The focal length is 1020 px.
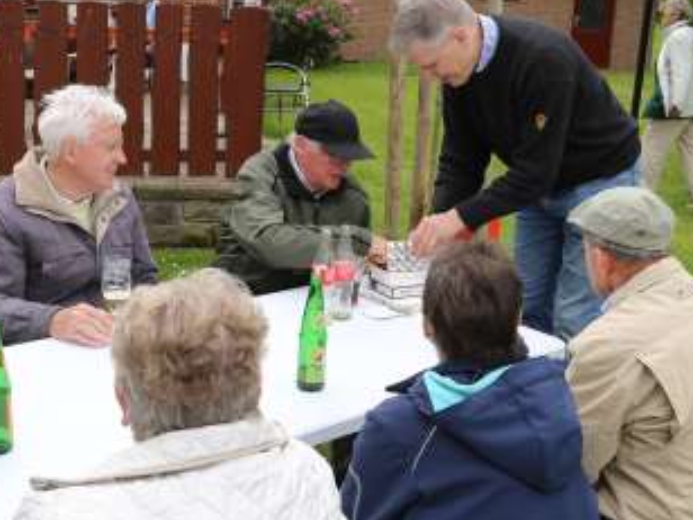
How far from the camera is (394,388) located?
6.86 ft

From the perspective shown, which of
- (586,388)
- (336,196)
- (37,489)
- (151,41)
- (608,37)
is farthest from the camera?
(608,37)

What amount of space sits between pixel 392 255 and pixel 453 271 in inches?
57.6

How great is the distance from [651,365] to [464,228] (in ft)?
4.28

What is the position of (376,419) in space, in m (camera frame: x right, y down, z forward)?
(0.06, 0.30, 1.94)

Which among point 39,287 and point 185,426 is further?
point 39,287

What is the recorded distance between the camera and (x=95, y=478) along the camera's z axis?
138cm

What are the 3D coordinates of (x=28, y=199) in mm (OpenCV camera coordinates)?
(-972, -187, 3124)

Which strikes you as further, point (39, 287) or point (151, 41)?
point (151, 41)

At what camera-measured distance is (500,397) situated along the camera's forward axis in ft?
5.97

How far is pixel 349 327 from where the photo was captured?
10.3 ft

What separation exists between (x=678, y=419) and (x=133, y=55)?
185 inches

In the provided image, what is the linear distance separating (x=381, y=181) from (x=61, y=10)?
3384 mm

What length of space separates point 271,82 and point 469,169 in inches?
449

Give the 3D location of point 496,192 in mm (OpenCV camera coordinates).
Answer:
(515, -233, 3479)

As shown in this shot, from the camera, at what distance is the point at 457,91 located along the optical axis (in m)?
3.70

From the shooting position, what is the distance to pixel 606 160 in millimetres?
3735

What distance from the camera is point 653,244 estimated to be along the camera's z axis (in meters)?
2.42

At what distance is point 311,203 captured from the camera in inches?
143

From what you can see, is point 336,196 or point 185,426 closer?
point 185,426

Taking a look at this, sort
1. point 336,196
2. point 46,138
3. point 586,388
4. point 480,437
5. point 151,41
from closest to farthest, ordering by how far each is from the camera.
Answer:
point 480,437, point 586,388, point 46,138, point 336,196, point 151,41

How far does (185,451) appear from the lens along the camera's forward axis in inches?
55.9

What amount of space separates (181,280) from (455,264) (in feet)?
1.99
